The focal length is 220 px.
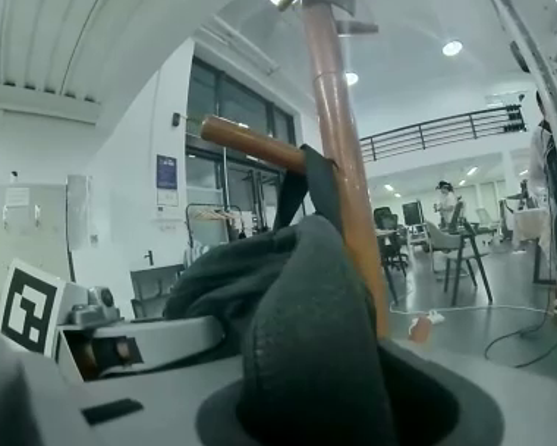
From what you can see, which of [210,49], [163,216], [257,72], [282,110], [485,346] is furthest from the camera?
[282,110]

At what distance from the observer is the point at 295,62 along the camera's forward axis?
4308mm

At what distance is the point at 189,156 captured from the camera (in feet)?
11.92

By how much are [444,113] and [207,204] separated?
5.59 metres

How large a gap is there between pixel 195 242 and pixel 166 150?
1.28 meters

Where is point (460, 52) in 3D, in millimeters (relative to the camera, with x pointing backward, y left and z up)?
(-3105, -3712, 4025)

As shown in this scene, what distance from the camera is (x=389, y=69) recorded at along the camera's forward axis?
4222 millimetres

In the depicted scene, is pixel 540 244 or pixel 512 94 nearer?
pixel 540 244

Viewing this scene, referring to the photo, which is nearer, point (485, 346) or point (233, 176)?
point (485, 346)

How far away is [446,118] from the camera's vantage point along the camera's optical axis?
4010 millimetres

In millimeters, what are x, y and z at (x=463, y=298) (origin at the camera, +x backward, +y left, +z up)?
(-1439, -1607, -696)

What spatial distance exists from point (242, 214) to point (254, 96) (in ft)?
9.67

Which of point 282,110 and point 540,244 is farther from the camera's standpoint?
point 282,110

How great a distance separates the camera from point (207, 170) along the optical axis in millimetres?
3879

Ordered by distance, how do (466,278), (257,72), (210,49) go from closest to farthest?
(466,278) < (210,49) < (257,72)

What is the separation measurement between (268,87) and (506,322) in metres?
5.71

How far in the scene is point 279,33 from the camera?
359.7 centimetres

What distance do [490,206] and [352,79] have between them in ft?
14.94

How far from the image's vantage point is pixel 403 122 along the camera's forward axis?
4.72 metres

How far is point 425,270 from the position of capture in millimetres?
2638

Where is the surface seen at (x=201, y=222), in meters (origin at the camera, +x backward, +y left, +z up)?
(-3.440, 1.159, 0.014)

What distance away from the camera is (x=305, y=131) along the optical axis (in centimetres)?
559.9

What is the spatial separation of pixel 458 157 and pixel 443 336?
4.78 metres
